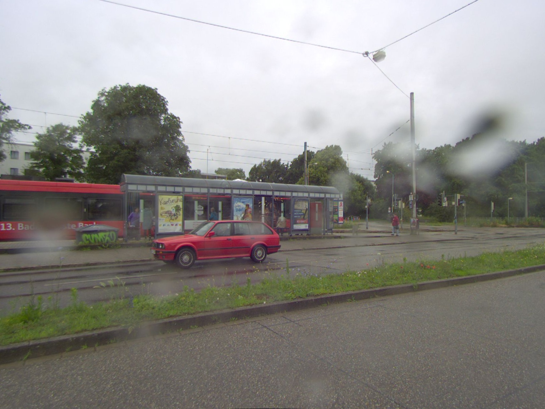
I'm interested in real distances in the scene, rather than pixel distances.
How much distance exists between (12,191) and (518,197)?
74117mm

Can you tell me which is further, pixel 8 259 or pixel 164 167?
pixel 164 167

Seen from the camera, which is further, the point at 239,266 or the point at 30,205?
the point at 30,205

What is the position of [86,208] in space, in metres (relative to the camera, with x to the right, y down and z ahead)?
(-10.66, 0.24, 18.98)

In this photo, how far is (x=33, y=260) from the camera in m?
10.7

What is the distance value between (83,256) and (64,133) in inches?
1921

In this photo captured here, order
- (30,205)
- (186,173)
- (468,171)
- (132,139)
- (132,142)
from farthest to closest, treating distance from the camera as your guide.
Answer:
1. (468,171)
2. (186,173)
3. (132,139)
4. (132,142)
5. (30,205)

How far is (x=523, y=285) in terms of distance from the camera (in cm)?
659

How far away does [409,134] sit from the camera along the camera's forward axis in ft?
86.4

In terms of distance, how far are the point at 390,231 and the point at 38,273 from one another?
2207 cm

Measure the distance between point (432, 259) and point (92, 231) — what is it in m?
12.9

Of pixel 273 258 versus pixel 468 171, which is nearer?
pixel 273 258

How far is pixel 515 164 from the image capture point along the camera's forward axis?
2597 inches

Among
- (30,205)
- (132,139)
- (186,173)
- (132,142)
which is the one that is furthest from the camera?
(186,173)

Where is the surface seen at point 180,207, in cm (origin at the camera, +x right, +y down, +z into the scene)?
(-452, 16, 1628)

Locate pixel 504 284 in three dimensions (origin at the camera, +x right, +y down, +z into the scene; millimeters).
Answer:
(4640, 1539, 6778)

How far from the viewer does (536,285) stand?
6864 millimetres

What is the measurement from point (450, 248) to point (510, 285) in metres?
2.84

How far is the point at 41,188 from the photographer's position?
58.7 feet

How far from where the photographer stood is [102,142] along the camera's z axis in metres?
42.9

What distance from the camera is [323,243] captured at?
17.1 meters

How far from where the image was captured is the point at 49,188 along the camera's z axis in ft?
59.3

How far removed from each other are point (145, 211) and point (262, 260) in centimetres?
748
